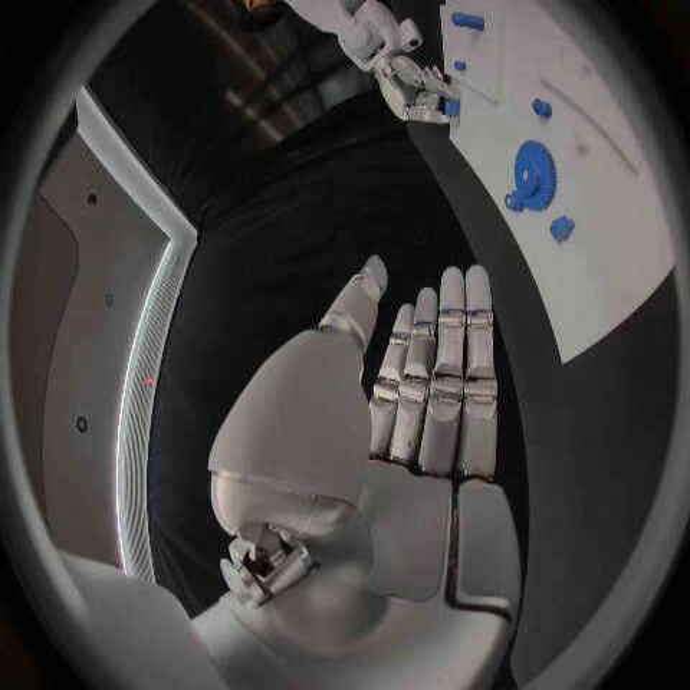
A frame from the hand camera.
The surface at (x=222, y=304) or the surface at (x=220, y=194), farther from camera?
the surface at (x=220, y=194)

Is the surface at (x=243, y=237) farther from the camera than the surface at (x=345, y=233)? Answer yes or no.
yes

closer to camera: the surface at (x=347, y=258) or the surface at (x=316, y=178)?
the surface at (x=347, y=258)

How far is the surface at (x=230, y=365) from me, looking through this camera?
around 819 millimeters

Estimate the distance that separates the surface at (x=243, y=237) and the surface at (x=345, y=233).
around 731 millimeters

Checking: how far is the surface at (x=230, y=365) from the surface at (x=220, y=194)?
around 1191 millimeters

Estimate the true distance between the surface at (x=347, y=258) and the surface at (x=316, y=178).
around 669 millimeters

